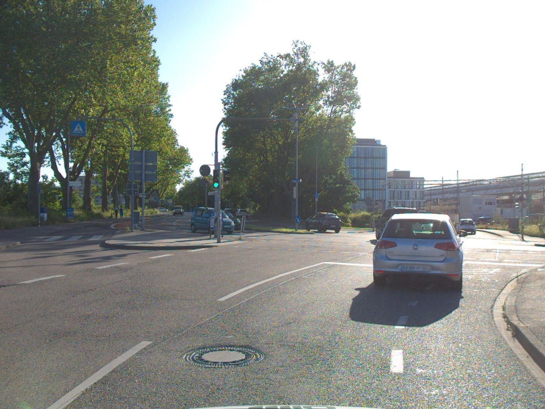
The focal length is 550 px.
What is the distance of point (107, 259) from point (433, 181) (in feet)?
171

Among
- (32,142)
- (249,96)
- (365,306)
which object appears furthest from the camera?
(249,96)

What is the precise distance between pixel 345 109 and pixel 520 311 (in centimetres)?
5937

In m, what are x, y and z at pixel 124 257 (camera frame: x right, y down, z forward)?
(-4.57, 1.55, 16.96)

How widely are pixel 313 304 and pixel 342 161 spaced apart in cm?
5911

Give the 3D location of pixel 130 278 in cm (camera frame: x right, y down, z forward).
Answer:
(-301, 151, 1165)

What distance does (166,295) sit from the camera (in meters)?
9.43

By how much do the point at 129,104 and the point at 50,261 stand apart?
3889 cm

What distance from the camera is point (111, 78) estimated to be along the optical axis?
41.1 meters

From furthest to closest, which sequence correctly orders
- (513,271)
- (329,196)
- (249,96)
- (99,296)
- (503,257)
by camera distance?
(329,196) > (249,96) > (503,257) > (513,271) > (99,296)

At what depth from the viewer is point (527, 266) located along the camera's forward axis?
50.6ft

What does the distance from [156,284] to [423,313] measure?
524 cm

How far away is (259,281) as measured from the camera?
1132cm

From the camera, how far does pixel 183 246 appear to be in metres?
21.1

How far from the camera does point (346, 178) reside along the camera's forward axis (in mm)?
70732

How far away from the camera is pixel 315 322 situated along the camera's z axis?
7.36m

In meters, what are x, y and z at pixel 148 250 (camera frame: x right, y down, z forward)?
(-4.45, 1.57, 19.71)

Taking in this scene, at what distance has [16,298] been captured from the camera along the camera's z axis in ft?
30.1

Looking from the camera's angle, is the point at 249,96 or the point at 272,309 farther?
the point at 249,96

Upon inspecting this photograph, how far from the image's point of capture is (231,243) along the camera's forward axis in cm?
2375

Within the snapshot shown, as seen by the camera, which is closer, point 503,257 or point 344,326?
point 344,326

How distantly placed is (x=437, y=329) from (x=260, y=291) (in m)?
3.61

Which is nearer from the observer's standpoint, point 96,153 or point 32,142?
point 32,142
